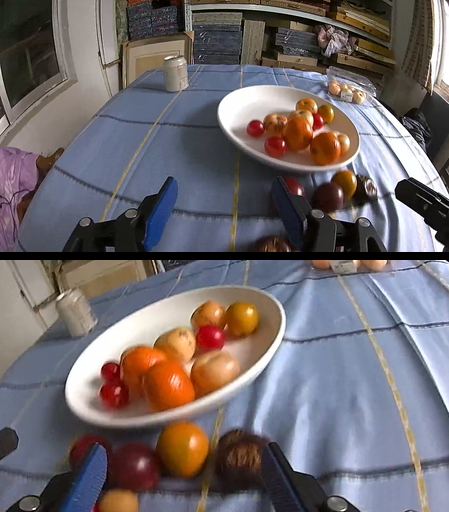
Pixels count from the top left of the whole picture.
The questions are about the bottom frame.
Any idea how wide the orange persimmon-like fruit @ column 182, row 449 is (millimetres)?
Around 37 millimetres.
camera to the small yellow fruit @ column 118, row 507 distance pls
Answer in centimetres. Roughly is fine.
Around 18 centimetres.
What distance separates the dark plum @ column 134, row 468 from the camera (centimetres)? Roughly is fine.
Around 19 centimetres.
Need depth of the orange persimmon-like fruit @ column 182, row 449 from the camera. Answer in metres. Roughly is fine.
Around 0.19 metres.
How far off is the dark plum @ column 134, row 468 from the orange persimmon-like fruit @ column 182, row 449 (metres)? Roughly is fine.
Around 0.04 metres.
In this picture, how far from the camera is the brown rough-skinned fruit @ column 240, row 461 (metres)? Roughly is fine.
Around 0.18 metres.
